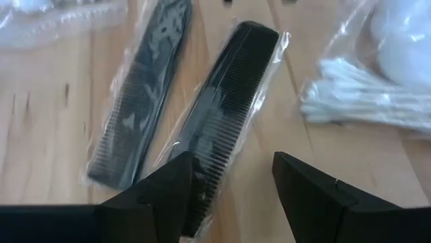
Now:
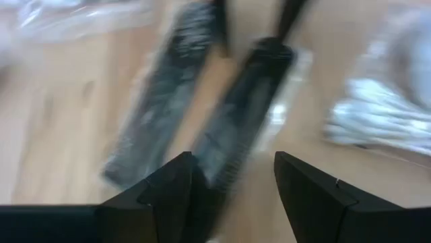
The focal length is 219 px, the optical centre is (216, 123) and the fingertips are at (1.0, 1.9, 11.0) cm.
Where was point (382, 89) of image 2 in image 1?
[354, 67]
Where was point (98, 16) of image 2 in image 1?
[73, 18]
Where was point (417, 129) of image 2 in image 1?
[386, 102]
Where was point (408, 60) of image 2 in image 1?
[376, 38]
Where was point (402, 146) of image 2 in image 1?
[374, 120]
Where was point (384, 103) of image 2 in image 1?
[355, 80]
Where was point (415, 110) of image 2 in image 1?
[383, 85]
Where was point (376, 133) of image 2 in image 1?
[349, 110]
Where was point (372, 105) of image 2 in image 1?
[345, 83]
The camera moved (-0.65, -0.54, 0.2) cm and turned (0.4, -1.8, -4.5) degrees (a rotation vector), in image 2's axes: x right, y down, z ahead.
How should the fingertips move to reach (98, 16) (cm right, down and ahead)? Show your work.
In image 1: (73, 18)
Lens distortion: small
With the camera's turn undone = (73, 18) rotated by (-0.4, 1.8, 4.5) degrees = (91, 11)
Disparity in x = 91 - 98 = -7 px, too small to triangulate
Depth by eye ≈ 15.7 cm
Right of the camera ≈ -8.6 cm
Down from the camera ≈ -7.8 cm
Offset = (right, down, depth) - fingertips = (-8.6, -7.8, 15.7) - (1.0, 1.9, 11.0) = (-9.6, -9.7, 4.7) cm
Would the fingertips close on that exact spot? no
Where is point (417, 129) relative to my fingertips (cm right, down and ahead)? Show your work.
In image 1: (386, 102)
Lens distortion: small
With the camera's turn undone = (386, 102) rotated by (-0.4, 1.8, 4.5) degrees = (398, 117)
Disparity in x = 398 - 417 = -19 px
Pixels from centre = 398 - 216 = 182 px
Depth = (focal length × move right - pixels from centre × move ahead) / disparity = (219 × (-0.65) - 182 × 0.2) / (-19) = (-142.35 - 36.4) / (-19) = -178.75 / (-19) = 9.4 cm
Right of the camera = (x - centre x) × depth / focal length = (417 - 216) × 9.4 / 219 = 8.6 cm
Down from the camera = (y - centre y) × depth / focal length = (129 - 123) × 9.4 / 219 = 0.3 cm
Offset = (right, down, depth) - fingertips = (8.6, 0.3, 9.4) - (1.0, 1.9, 11.0) = (7.6, -1.6, -1.6) cm
Would the fingertips close on that exact spot? no
